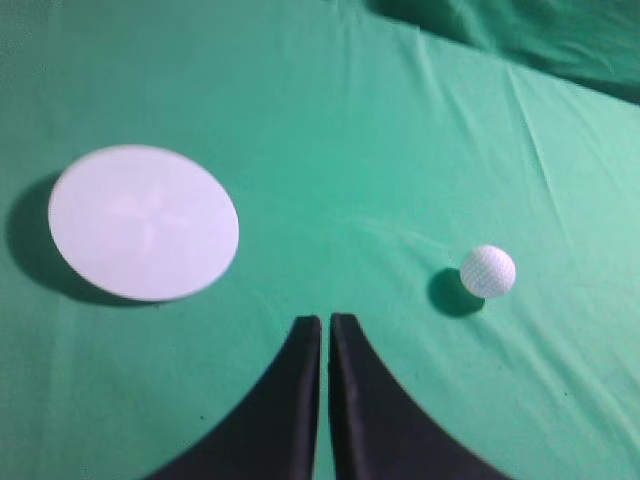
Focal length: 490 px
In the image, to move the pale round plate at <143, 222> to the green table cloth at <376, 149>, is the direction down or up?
Up.
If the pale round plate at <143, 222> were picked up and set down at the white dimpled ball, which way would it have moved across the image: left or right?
Right.
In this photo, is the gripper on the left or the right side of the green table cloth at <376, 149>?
Left.
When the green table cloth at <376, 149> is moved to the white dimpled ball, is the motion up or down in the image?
Down.
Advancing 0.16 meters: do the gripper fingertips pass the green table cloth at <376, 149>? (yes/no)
No.
